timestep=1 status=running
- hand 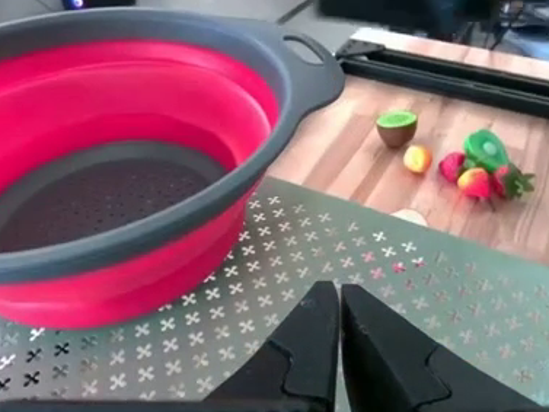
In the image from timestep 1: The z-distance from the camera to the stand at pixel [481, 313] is twenty-one centimetres.
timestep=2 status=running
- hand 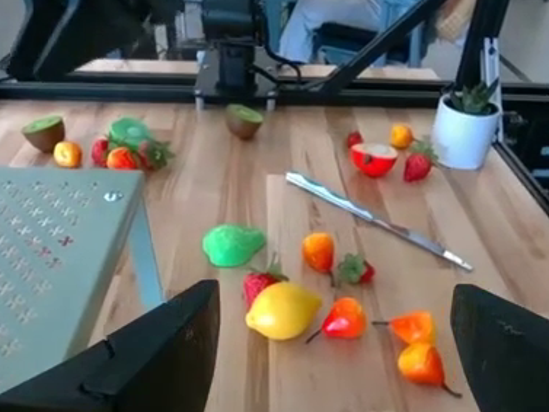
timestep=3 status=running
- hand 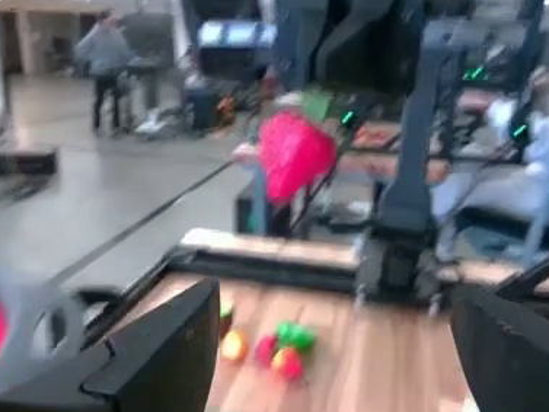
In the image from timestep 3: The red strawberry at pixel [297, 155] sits nineteen centimetres from the camera.
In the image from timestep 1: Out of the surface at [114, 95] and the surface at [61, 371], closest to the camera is the surface at [61, 371].
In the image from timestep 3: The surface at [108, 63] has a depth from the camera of five hundred fifty-seven centimetres.
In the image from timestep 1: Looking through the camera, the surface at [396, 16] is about twenty-seven centimetres away.
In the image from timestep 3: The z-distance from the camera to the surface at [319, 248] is eighty-seven centimetres.
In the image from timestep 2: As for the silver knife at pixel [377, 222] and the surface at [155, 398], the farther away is the silver knife at pixel [377, 222].
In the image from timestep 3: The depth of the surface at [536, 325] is eight centimetres.
